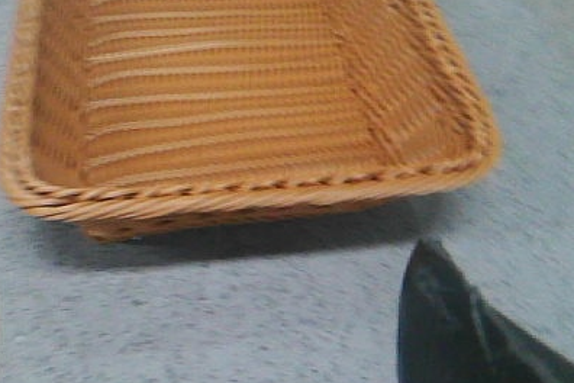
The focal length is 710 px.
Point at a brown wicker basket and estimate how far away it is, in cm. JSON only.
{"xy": [235, 54], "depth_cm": 46.5}
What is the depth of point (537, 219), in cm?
39.5
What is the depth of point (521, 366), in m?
0.081
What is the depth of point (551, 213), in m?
0.398
